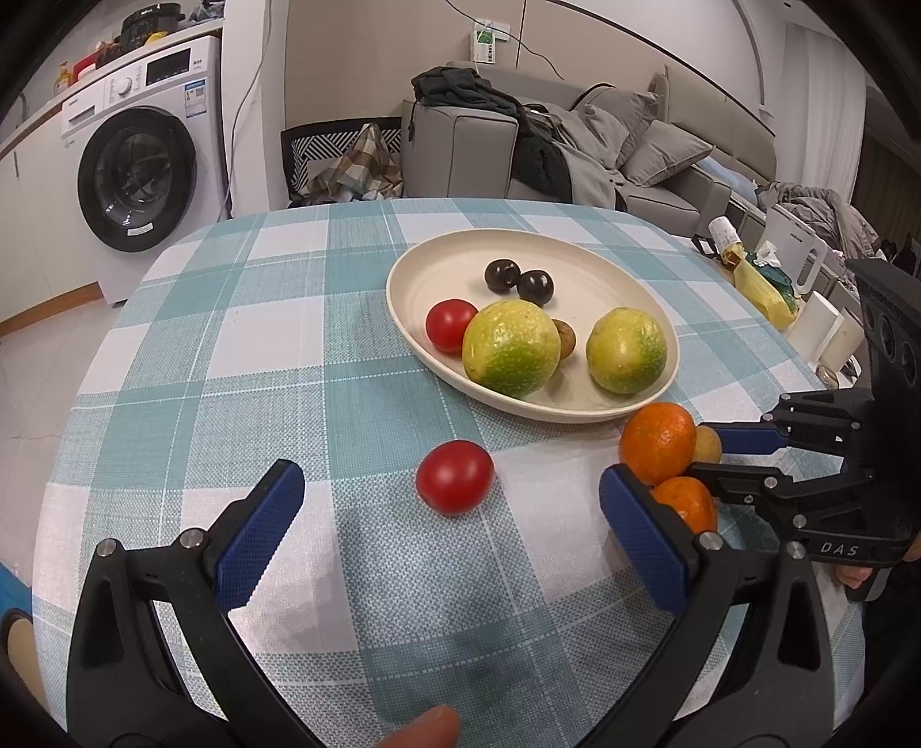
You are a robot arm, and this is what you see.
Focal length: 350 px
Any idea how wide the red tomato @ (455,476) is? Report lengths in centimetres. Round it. Something like 3 cm.
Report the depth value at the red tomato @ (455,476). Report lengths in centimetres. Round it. It's roughly 13 cm from the lens.
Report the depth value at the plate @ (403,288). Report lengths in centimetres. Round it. Roughly 23 cm from the viewpoint.
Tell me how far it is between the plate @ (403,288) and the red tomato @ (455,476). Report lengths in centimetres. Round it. About 14 cm, straight-line.
